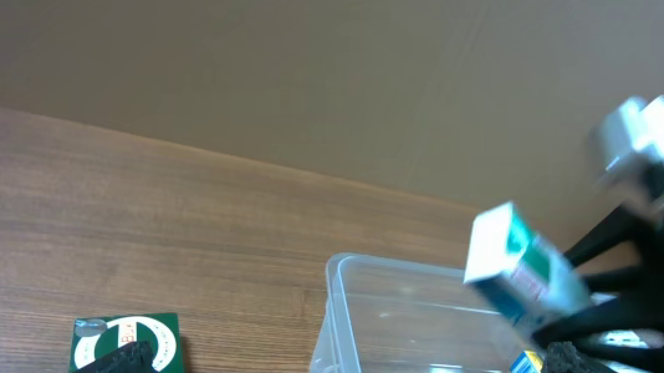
**Question:** I'm curious how wide the green-and-white Panadol box seen at (x=521, y=274) is.
**Answer:** 0.066 metres

**Question:** What distance is the container seen at (x=419, y=347) from the camera at?
**Answer:** 0.349 metres

**Question:** Could you estimate how far the green-and-white Panadol box seen at (x=521, y=274) is from the camera?
**Answer:** 0.203 metres

